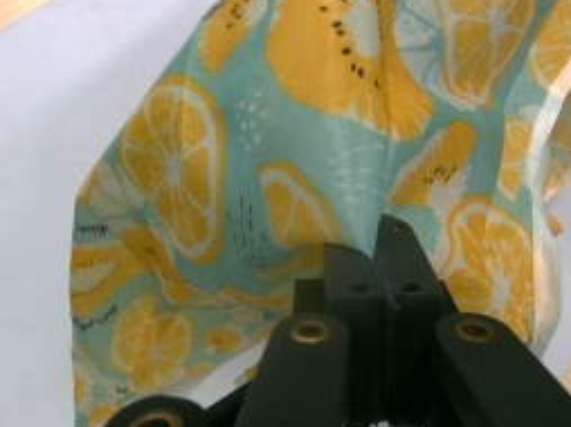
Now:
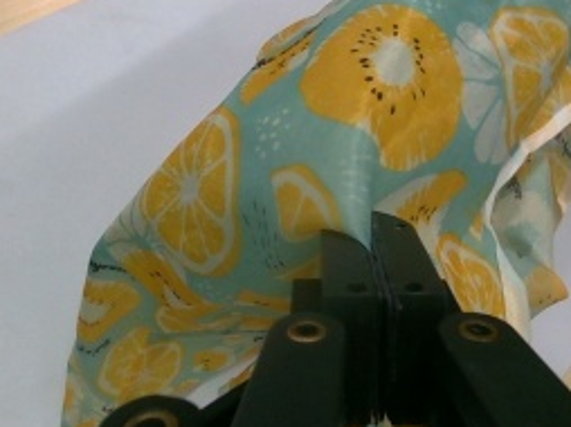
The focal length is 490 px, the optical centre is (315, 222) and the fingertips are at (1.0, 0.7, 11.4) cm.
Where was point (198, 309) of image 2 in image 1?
[188, 291]
